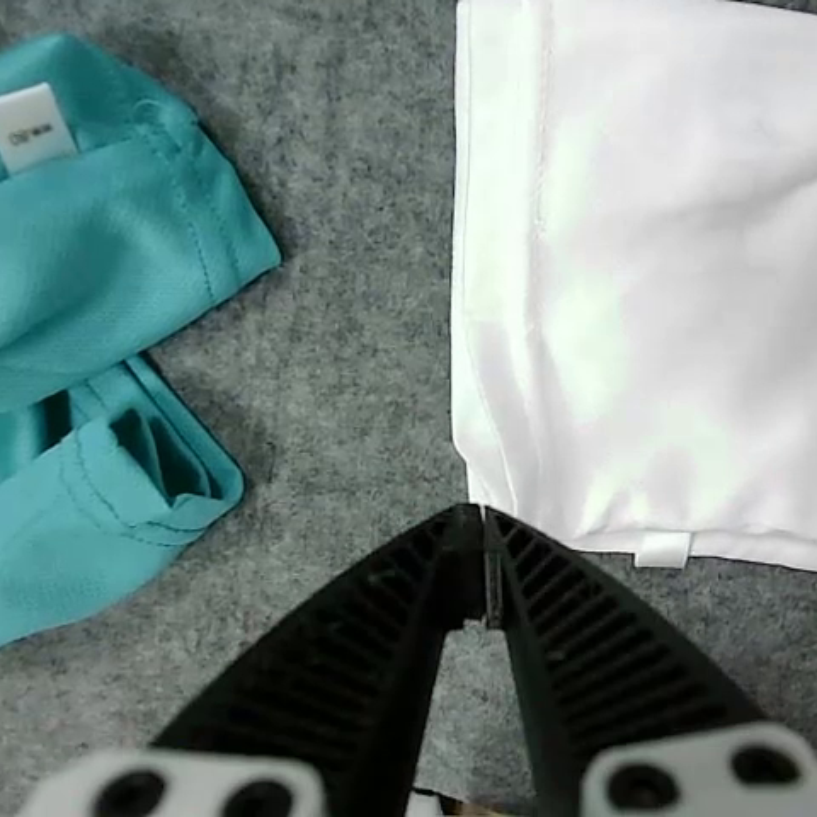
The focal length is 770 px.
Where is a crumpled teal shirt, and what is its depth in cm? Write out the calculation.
Location: (106, 325)
Endpoints: (134, 68), (134, 589)
Size in pixels = 589 − 68 = 521 px
Physical size ≈ 13.1 cm
Depth = focal length × physical size / size in pixels = 770 × 13.1 / 521 = 19.4 cm
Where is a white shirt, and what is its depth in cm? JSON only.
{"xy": [753, 290], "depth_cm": 20.4}
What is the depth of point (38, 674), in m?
0.24
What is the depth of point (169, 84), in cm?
19.4
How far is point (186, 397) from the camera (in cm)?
21.5
